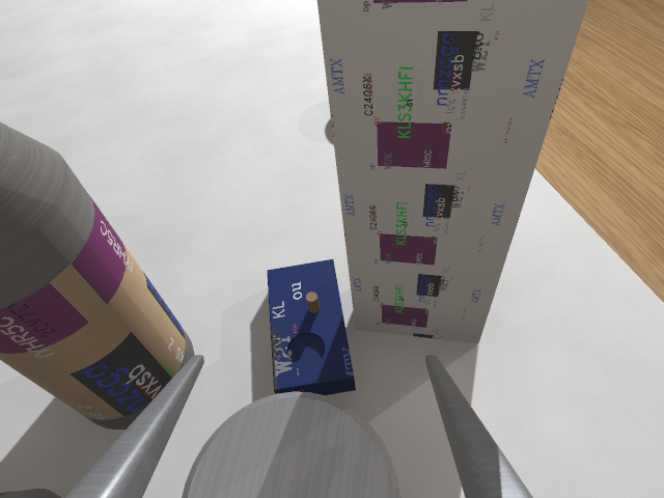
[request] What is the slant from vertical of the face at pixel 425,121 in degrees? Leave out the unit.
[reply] 0
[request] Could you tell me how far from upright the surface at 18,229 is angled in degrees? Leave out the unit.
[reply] 27
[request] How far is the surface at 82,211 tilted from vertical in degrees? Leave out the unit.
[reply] 0
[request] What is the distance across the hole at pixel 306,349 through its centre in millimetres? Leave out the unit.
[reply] 19
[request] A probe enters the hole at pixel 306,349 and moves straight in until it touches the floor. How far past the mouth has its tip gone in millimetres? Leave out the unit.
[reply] 4
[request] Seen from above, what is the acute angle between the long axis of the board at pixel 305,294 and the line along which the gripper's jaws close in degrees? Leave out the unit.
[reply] 82
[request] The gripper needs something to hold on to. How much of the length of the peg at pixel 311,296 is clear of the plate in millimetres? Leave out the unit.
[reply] 11
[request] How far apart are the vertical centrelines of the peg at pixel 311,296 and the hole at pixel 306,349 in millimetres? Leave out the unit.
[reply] 24
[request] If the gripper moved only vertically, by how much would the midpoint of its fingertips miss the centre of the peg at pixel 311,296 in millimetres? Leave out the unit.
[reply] 51
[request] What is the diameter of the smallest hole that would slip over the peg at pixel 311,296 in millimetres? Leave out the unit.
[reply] 6
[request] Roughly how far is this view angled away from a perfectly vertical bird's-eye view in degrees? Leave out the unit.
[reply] 39
